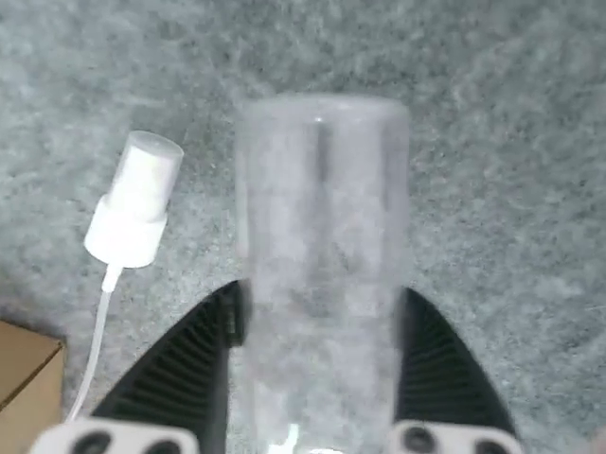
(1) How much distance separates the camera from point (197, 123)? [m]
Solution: Around 0.144 meters.
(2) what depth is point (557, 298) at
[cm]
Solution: Close to 15.1 centimeters.
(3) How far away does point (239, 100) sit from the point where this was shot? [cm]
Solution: It's about 14.0 centimeters away.
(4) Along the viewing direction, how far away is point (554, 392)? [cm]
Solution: Roughly 16.5 centimeters from the viewpoint.
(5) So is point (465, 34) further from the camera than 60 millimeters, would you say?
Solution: Yes
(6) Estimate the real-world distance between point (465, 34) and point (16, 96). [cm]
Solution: Around 14.9 centimeters, point to point.
